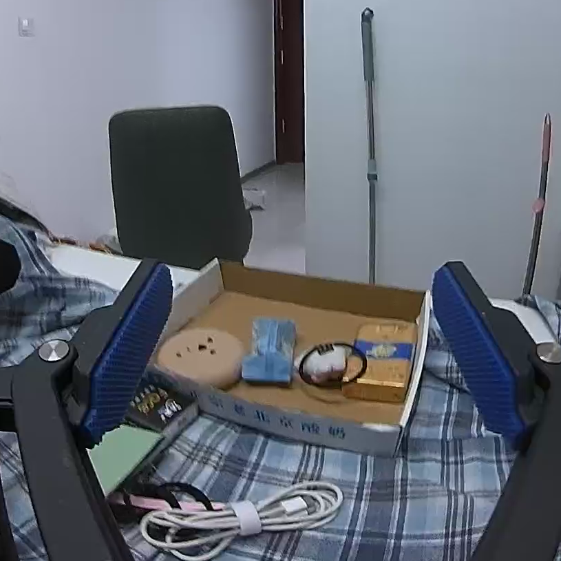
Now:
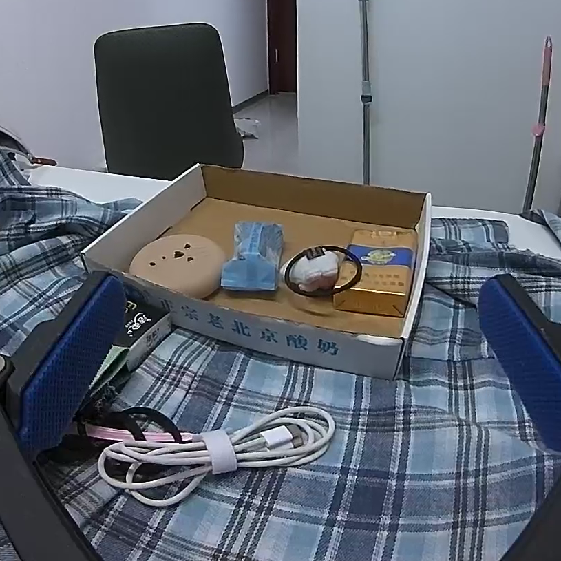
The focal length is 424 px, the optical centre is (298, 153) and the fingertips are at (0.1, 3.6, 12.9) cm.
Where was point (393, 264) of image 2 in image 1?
[394, 358]
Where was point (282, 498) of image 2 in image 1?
[298, 555]
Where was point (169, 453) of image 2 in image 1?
[203, 520]
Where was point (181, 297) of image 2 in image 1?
[207, 388]
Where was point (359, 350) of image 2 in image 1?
[364, 434]
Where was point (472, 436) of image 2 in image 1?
[459, 503]
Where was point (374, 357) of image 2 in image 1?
[377, 439]
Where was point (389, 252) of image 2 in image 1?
[391, 347]
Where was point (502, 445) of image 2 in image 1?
[484, 509]
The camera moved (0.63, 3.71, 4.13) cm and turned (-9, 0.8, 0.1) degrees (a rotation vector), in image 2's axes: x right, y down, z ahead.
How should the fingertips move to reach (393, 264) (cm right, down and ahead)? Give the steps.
Match in image 1: (394, 358)
Lens distortion: too large to triangulate
Estimated depth ~ 30.9 cm
Right of the camera ~ 7.2 cm
Down from the camera ~ 8.4 cm
Offset = (right, down, depth) - fingertips = (7.2, 8.4, 30.9) - (0.1, 3.6, 12.9) = (7.1, 4.8, 18.0) cm
Would the fingertips close on that exact spot? no
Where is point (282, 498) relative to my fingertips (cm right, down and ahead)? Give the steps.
Match in image 1: (298, 555)
Lens distortion: too large to triangulate
Estimated depth ~ 15.6 cm
Right of the camera ~ -0.8 cm
Down from the camera ~ 16.9 cm
Offset = (right, down, depth) - fingertips = (-0.8, 16.9, 15.6) - (0.1, 3.6, 12.9) = (-0.9, 13.3, 2.7) cm
Would the fingertips close on that exact spot? no
